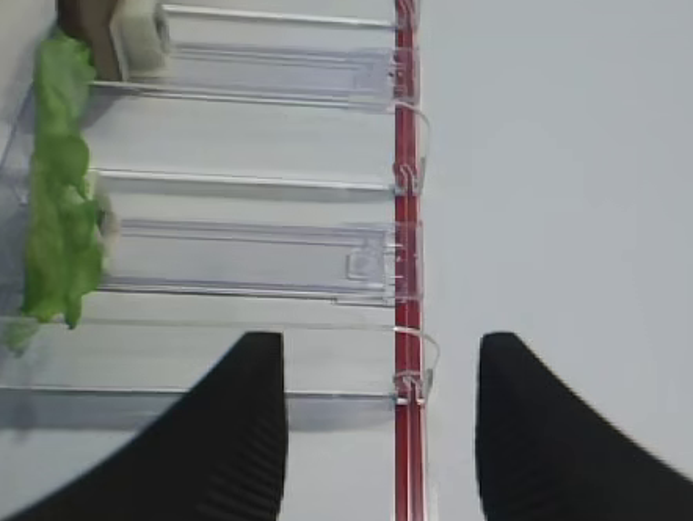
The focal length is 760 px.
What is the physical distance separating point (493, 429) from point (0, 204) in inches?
11.74

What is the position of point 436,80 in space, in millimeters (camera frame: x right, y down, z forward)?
(48, -96, 401)

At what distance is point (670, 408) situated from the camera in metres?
0.303

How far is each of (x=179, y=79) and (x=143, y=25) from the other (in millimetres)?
42

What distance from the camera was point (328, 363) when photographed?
1.012 ft

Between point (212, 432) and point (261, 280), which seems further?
point (261, 280)

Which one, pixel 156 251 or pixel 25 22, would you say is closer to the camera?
pixel 156 251

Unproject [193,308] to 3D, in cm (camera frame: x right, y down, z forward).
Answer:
(-6.3, 1.9, 32.1)

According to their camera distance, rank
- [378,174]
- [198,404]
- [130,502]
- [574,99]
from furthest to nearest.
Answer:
[574,99]
[378,174]
[198,404]
[130,502]

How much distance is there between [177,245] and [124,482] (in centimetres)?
26.7

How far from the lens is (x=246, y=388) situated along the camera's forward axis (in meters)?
0.098

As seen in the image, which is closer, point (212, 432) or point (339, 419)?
point (212, 432)

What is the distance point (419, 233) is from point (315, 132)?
7.7cm

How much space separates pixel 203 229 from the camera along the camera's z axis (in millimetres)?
342

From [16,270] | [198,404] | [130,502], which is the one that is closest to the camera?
[130,502]

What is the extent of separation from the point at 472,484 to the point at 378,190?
140 millimetres

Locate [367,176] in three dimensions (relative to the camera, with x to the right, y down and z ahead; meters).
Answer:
(0.010, -0.040, 0.363)

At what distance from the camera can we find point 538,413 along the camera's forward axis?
0.296 feet

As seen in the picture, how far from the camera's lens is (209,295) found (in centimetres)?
32.4

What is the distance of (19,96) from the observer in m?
0.382

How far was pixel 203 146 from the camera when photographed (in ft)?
1.211

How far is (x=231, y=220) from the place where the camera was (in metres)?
0.346

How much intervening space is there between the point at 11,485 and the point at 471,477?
0.161m
